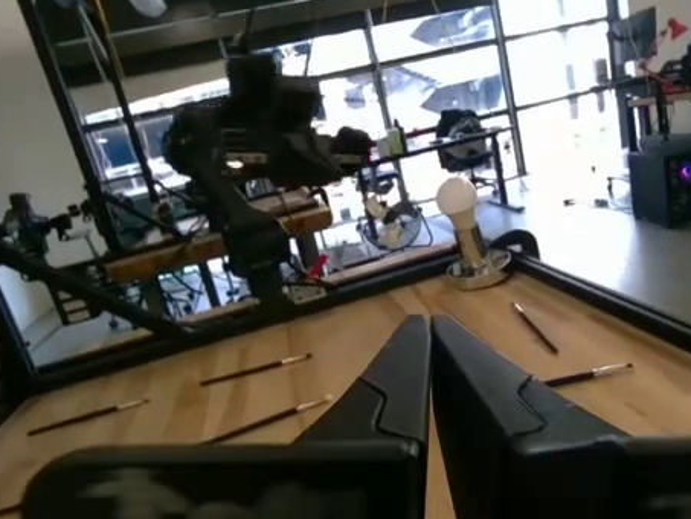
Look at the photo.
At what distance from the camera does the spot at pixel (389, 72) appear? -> It's roughly 4.60m from the lens.
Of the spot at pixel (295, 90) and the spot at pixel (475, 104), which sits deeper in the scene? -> The spot at pixel (475, 104) sits farther back.
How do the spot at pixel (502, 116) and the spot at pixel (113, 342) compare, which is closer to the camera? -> The spot at pixel (113, 342) sits closer.
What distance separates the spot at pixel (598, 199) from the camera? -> The spot at pixel (598, 199) sits about 3.94m away.
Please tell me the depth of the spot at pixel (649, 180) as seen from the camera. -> About 3.17m.
